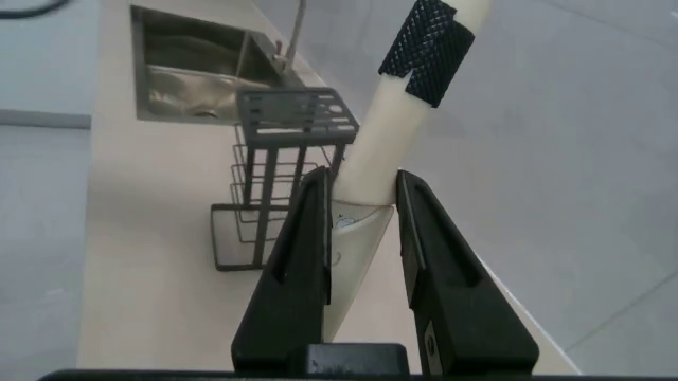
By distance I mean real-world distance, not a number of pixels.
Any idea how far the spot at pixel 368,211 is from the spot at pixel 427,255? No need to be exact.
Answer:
My estimate is 34 millimetres.
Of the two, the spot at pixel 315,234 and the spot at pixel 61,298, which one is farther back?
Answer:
The more distant is the spot at pixel 61,298.
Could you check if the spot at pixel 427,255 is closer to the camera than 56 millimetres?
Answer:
no
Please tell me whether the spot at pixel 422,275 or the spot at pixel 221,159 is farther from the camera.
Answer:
I'd go with the spot at pixel 221,159.
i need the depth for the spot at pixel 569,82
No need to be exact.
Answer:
Its depth is about 498 millimetres.
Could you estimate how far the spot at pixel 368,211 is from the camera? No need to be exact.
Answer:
Roughly 120 millimetres from the viewpoint.
